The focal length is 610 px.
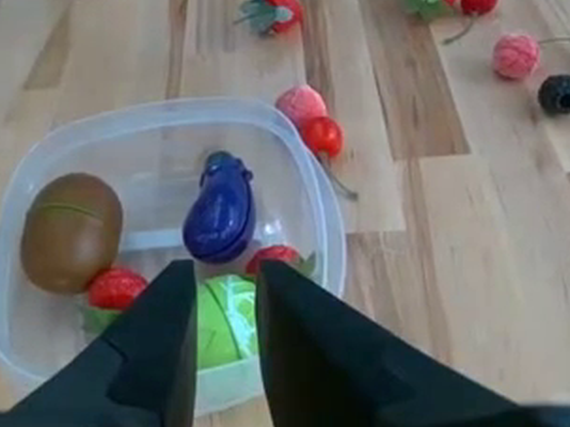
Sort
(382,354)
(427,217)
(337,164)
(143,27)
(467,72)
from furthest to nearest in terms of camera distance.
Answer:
1. (143,27)
2. (467,72)
3. (337,164)
4. (427,217)
5. (382,354)

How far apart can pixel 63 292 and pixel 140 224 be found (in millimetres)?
64

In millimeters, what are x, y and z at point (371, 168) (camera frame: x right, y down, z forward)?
(48, -27, 370)

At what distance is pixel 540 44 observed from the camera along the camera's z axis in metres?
0.423

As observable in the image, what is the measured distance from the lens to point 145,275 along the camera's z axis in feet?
1.087

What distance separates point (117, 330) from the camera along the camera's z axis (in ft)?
0.249

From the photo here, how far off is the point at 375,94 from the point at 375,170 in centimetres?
6.4

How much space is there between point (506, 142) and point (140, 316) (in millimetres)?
333

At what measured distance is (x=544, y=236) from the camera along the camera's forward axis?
13.27 inches

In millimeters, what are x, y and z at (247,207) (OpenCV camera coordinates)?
(-20, -3, 305)

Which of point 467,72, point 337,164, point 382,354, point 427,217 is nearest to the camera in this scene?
point 382,354

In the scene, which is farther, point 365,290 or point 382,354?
point 365,290

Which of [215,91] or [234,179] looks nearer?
[234,179]

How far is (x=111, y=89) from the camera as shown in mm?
430

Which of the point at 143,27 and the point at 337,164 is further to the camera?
the point at 143,27

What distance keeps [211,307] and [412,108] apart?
8.07 inches

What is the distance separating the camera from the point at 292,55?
0.437m

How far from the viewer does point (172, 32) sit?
465 mm

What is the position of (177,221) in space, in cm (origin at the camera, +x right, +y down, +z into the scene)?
(-6.3, 0.4, 35.3)

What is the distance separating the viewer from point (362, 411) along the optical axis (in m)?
0.064

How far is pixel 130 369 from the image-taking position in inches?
2.59

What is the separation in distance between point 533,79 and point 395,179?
0.380 feet

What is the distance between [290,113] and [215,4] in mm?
160
